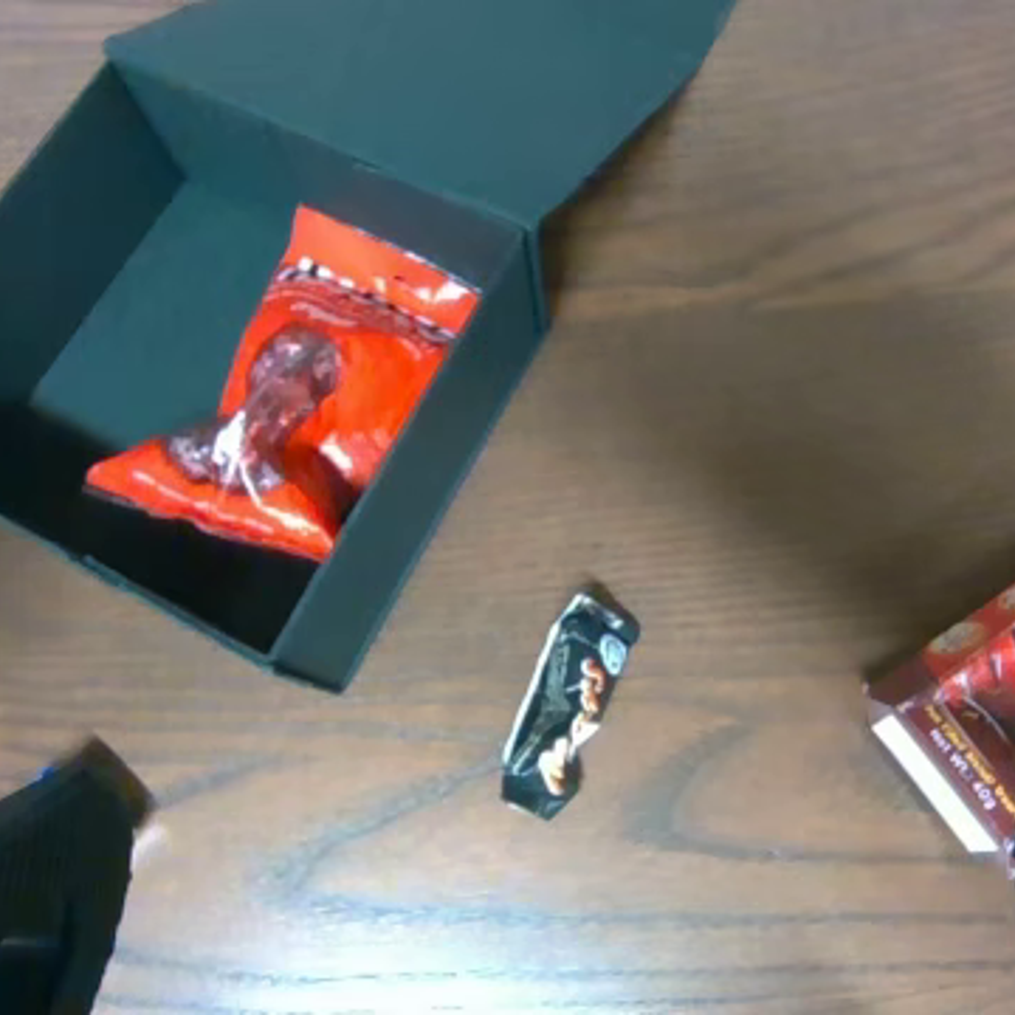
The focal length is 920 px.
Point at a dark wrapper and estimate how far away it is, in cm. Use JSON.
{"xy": [593, 635], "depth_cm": 34.9}
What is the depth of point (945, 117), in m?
0.44
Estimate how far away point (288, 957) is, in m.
0.34
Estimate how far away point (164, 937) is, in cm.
34.1
